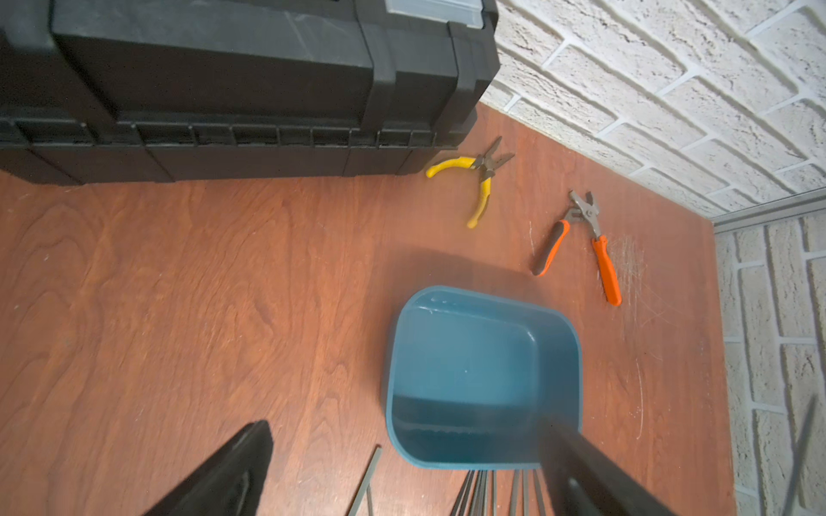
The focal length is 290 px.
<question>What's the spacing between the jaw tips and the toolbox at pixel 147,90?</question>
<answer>9.6 inches</answer>
